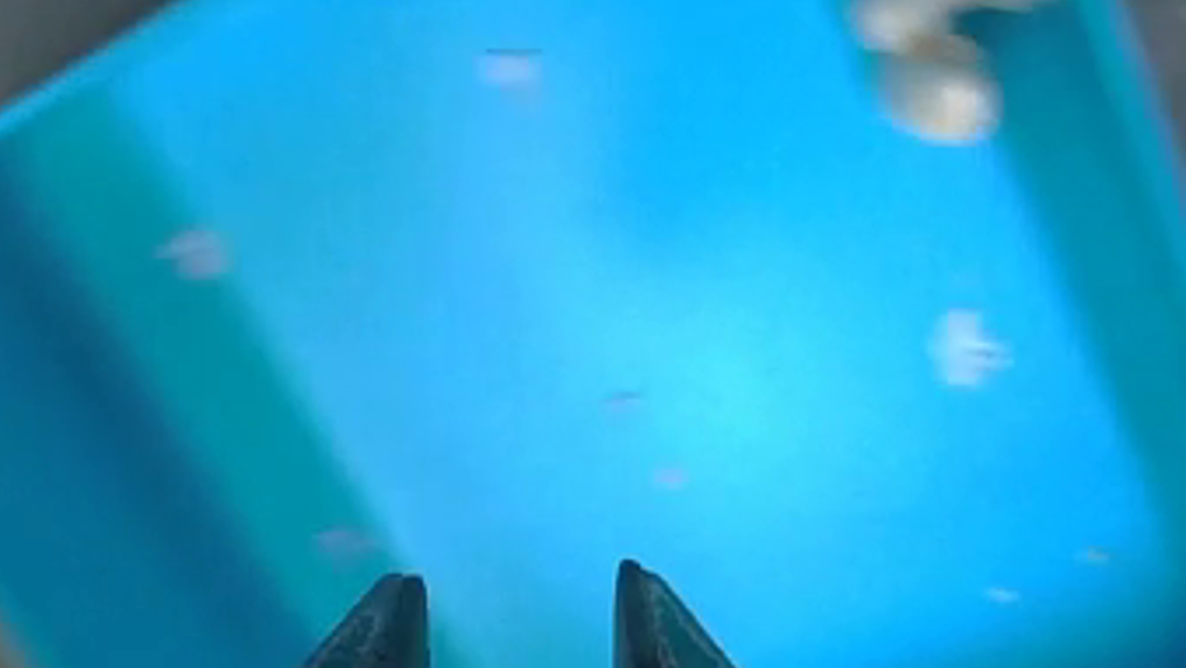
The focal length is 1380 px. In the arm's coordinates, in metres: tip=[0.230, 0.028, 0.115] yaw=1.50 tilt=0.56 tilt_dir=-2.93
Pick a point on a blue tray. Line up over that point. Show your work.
Blue tray: at (488, 257)
Where the gripper would land: (628, 336)
Error right in the image ≈ -0.025 m
Error up in the image ≈ 0.013 m
Image right, in the arm's axes = (cos(yaw), sin(yaw)) = (cos(1.50), sin(1.50)) = (0.071, 0.997)
Image up, in the arm's axes = (-sin(yaw), cos(yaw)) = (-0.997, 0.071)
Move = error right · image right + error up · image up = -0.025 · (0.071, 0.997) + 0.013 · (-0.997, 0.071) = (-0.015, -0.024) m
New position = tip + move = (0.230, 0.028) + (-0.015, -0.024) = (0.215, 0.004) m
Distance to move = √((-0.015)² + (-0.024)²) = 0.028 m
Lined up before moving (within 0.02 m)? 0.028 ≥ 0.02, so no
